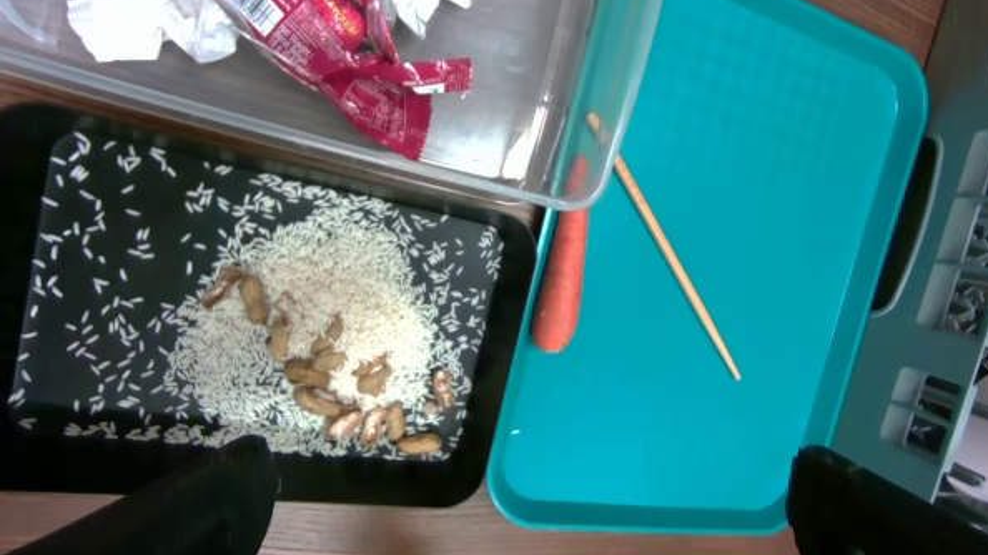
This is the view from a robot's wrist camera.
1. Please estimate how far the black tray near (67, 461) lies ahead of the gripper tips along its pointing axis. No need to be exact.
147 millimeters
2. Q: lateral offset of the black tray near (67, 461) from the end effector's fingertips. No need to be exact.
Left by 255 millimeters
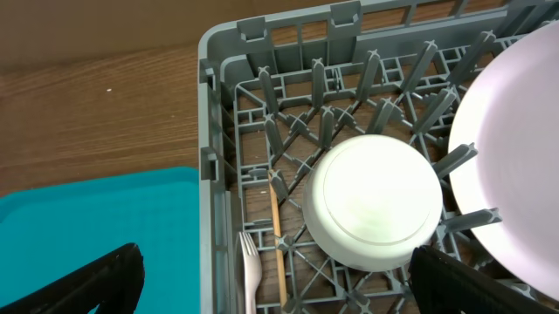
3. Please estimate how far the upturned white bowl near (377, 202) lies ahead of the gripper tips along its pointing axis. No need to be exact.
108 millimeters
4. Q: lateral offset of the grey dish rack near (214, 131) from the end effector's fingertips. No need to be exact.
Left by 60 millimeters
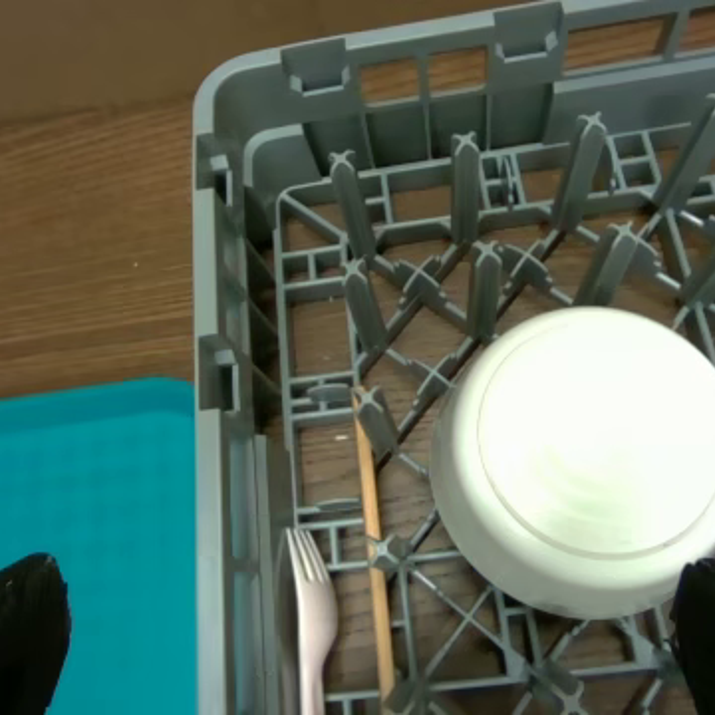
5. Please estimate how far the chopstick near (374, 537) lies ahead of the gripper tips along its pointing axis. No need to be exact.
156 millimeters
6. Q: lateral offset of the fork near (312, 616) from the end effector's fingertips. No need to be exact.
Left by 24 millimeters
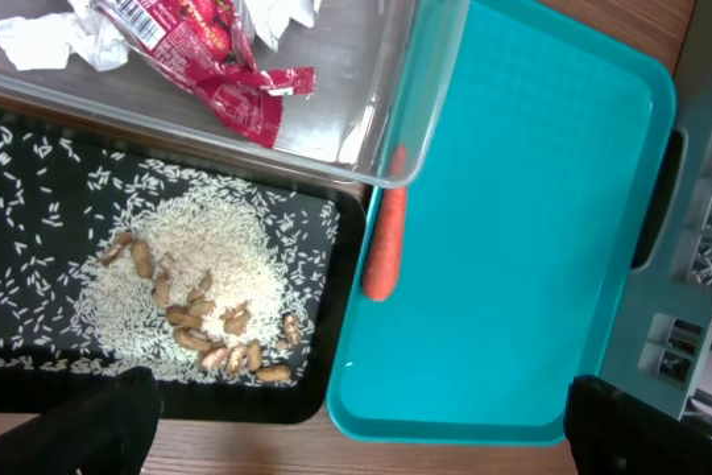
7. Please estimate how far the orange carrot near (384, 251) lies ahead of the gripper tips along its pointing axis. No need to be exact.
240 millimeters
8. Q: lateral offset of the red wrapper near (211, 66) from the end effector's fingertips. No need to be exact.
Left by 99 millimeters
